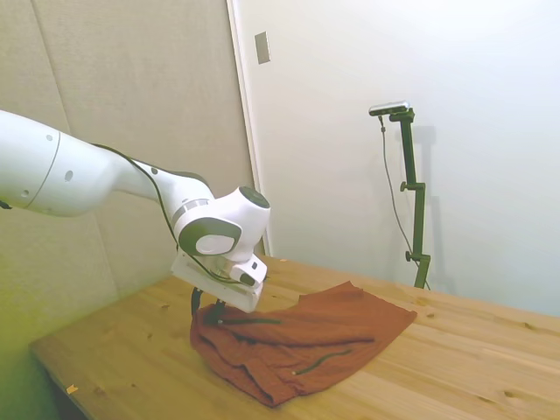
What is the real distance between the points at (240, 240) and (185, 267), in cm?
16.7
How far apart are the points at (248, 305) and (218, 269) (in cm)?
11.3
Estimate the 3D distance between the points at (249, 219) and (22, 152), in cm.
34.5
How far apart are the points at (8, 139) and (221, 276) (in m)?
0.426
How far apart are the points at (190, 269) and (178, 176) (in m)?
0.206
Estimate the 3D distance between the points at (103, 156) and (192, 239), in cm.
18.6
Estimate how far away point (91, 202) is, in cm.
45.7
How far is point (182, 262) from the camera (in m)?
0.725
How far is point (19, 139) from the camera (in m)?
0.391
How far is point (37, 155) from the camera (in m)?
0.400
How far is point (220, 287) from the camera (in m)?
0.728
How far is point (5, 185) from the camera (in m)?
0.392
